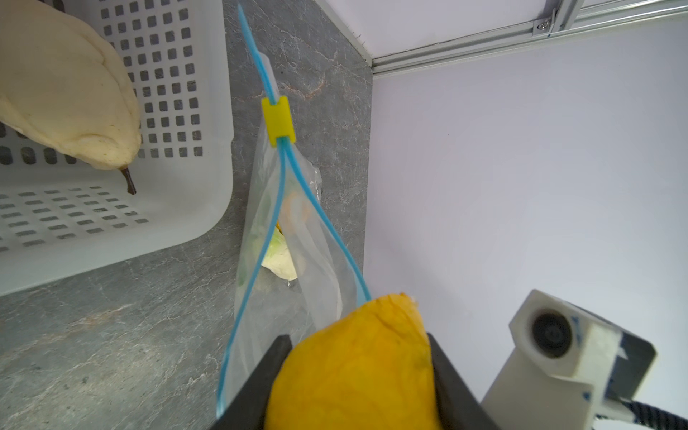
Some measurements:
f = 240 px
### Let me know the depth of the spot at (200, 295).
10.7 inches

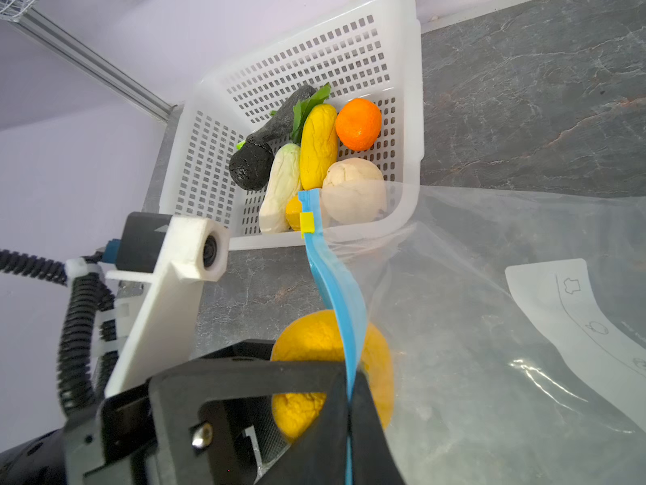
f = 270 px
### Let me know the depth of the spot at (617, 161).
9.0 inches

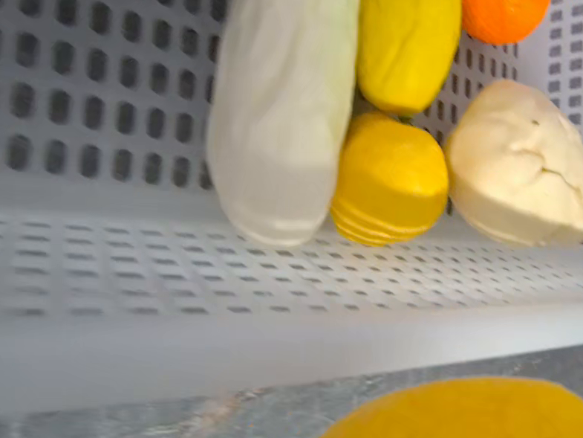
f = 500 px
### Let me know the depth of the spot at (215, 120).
7.5 inches

